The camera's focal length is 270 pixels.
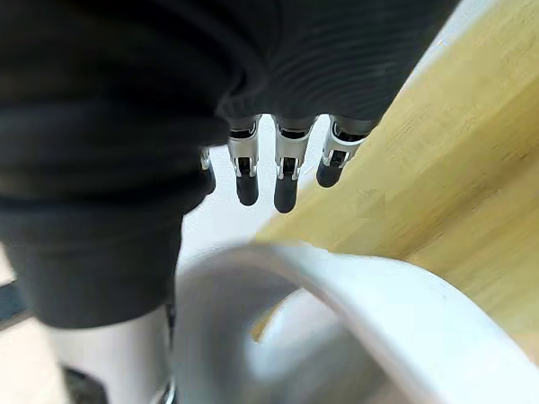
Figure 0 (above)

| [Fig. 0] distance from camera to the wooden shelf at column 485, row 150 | 176 millimeters. |
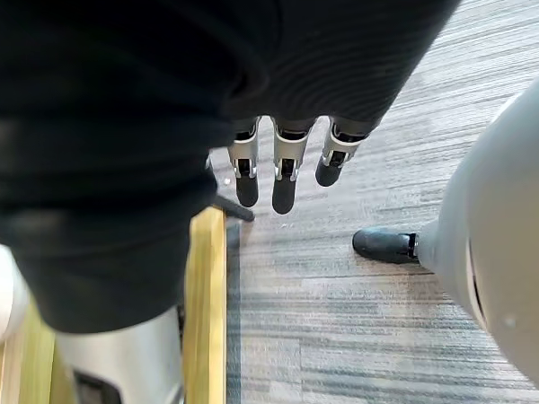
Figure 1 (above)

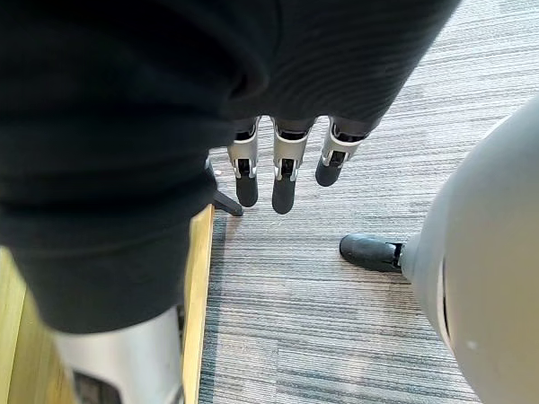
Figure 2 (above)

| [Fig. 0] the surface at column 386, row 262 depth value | 104 millimeters. |
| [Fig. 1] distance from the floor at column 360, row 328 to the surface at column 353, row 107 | 517 millimeters. |
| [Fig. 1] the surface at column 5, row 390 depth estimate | 200 millimeters. |
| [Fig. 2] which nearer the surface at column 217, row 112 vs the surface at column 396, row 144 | The surface at column 217, row 112. |
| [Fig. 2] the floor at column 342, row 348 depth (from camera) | 492 millimeters. |
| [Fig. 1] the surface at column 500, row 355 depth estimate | 423 millimeters. |
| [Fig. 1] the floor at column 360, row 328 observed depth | 496 millimeters. |
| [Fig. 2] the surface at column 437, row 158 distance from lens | 520 millimeters. |
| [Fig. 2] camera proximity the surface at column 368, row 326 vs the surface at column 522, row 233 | The surface at column 522, row 233. |
